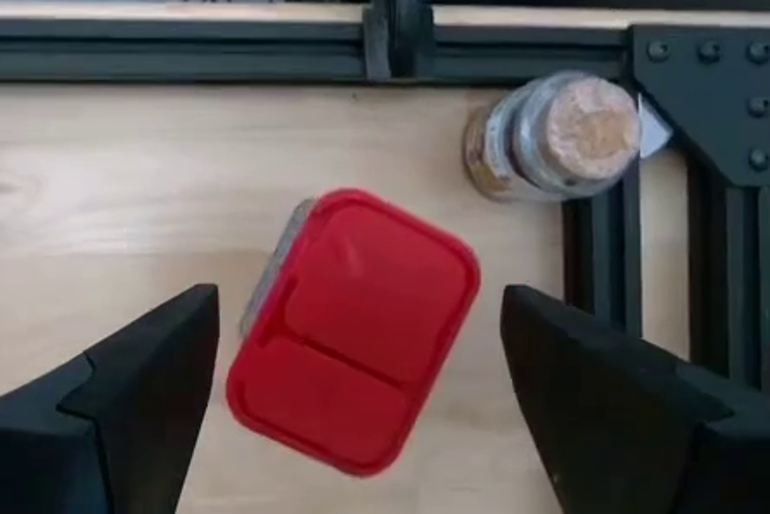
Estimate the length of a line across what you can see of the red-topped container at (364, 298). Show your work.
Physical size ≈ 6.3 cm
Opposite edges: (292, 447), (405, 213)
Apparent size = √((405 - 292)² + (447 - 213)²) = 260 px
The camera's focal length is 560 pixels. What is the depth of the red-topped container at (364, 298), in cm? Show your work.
Distance from the camera = focal length · physical size / apparent size = 560 · 6.3 / 260 = 13.6 cm
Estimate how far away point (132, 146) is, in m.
0.212
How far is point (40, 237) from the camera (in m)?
0.209
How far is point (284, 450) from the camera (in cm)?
21.6
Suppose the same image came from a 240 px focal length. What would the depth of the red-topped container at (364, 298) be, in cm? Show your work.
Distance from the camera = focal length · physical size / apparent size = 240 · 6.3 / 260 = 5.8 cm
